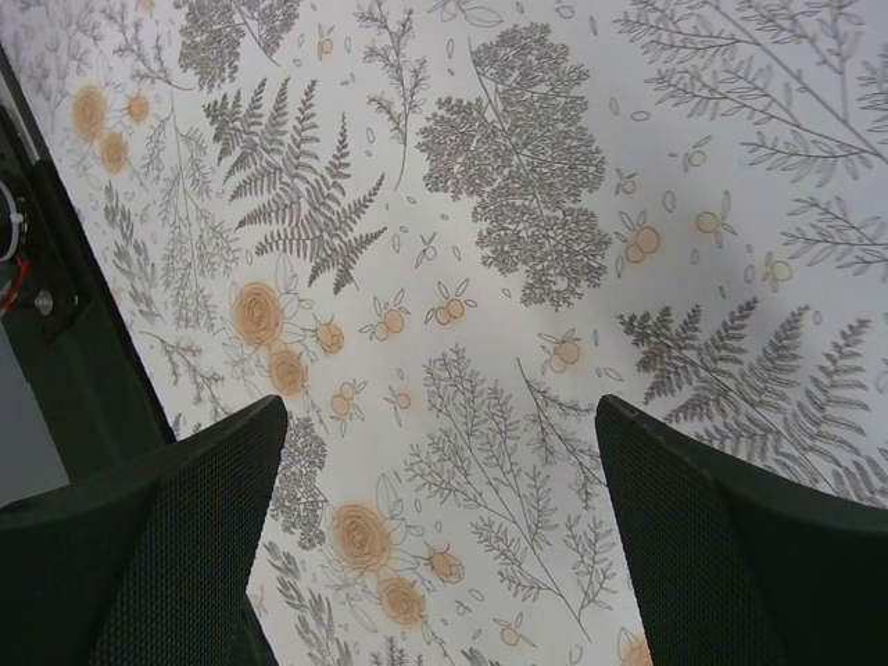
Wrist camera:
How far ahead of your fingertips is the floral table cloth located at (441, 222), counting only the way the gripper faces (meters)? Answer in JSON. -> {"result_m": 0.140}
